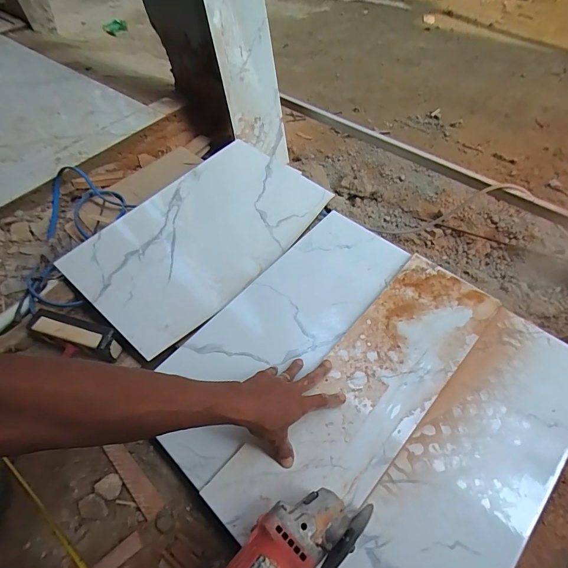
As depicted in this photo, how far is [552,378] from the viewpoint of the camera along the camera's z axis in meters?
0.51

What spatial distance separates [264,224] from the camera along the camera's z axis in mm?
733

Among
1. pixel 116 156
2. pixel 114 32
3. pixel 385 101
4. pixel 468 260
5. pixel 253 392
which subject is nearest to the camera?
pixel 253 392

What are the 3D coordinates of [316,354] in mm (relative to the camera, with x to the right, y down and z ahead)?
(50, 109, 550)

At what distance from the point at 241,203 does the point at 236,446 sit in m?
0.48

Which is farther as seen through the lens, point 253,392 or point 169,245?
point 169,245

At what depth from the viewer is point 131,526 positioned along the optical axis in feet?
1.54

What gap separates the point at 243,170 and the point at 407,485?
2.212 feet

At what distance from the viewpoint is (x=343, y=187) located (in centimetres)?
94.3

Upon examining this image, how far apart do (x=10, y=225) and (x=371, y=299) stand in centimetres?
79.4

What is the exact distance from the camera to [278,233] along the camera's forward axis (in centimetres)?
72.8

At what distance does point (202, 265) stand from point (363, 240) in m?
0.31

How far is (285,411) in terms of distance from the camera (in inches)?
16.27

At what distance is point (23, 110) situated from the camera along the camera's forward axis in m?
1.03

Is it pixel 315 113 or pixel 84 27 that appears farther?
pixel 84 27

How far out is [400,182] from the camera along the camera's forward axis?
102.7 centimetres

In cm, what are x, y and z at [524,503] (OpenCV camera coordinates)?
(28.8, 26.3, 42.5)

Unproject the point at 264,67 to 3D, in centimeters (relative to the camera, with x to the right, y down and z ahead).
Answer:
(-5.1, -55.5, 90.9)

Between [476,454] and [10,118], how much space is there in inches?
54.44

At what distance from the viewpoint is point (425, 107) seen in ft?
4.50

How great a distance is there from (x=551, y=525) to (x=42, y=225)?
1063 mm

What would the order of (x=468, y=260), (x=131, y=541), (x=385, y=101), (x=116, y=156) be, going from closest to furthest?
1. (x=131, y=541)
2. (x=468, y=260)
3. (x=116, y=156)
4. (x=385, y=101)

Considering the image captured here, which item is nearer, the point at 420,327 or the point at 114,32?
the point at 420,327
